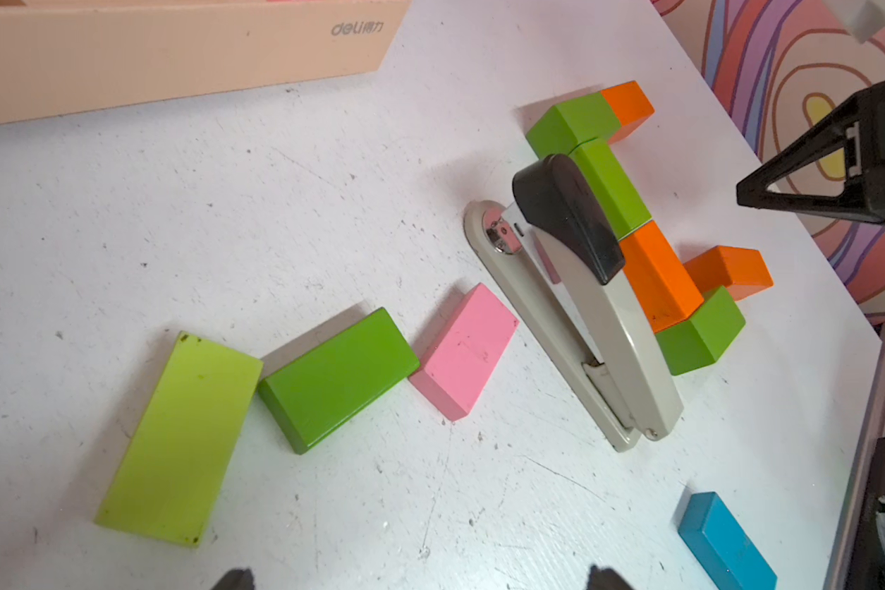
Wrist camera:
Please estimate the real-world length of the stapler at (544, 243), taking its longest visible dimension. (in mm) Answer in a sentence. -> The longest side of the stapler at (544, 243) is approximately 137 mm.
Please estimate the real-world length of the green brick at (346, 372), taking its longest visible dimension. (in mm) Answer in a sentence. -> The longest side of the green brick at (346, 372) is approximately 59 mm.
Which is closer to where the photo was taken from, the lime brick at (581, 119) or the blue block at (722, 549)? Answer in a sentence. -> The lime brick at (581, 119) and the blue block at (722, 549) differ in depth, and the closer of them is the blue block.
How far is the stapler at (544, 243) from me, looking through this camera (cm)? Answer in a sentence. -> The stapler at (544, 243) sits 23.2 cm from the camera.
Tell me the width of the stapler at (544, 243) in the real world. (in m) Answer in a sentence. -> To fit around the stapler at (544, 243), the fingers should spread 0.052 m.
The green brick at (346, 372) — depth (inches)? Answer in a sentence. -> The distance from the camera to the green brick at (346, 372) is 7.2 in.
